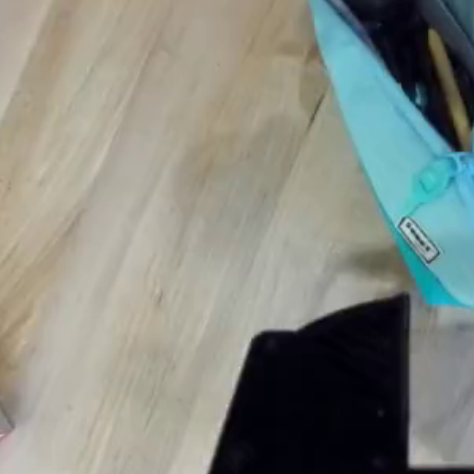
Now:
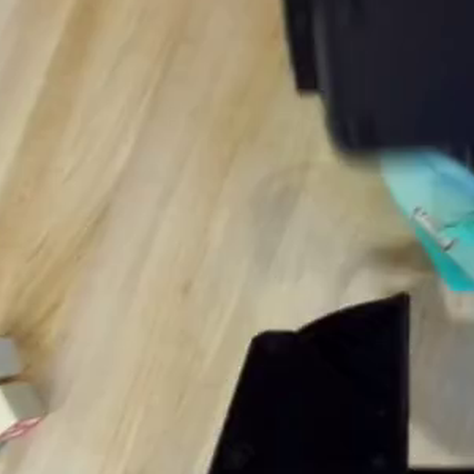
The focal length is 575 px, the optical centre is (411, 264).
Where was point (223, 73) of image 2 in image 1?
[200, 82]
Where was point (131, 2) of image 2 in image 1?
[108, 9]
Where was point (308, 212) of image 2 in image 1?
[285, 223]
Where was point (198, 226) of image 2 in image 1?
[172, 236]
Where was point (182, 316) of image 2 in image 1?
[155, 328]
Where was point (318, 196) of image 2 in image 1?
[295, 207]
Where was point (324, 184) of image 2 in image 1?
[302, 195]
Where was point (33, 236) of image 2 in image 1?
[2, 245]
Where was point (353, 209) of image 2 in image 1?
[330, 220]
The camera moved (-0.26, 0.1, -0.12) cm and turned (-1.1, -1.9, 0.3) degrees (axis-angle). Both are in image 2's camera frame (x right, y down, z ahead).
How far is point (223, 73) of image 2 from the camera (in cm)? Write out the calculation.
Match in image 1: (200, 82)
Lens distortion: small
Without the rotation = (200, 82) rotated by (1.1, 1.9, -0.3) degrees = (219, 73)
Disparity in x = 219 - 223 = -4 px, too small to triangulate
Depth ≈ 43.2 cm
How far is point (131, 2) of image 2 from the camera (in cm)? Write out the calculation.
Match in image 1: (108, 9)
Lens distortion: small
Without the rotation = (108, 9) rotated by (1.1, 1.9, -0.3) degrees = (128, 2)
Disparity in x = 128 - 131 = -3 px, too small to triangulate
Depth ≈ 44.7 cm
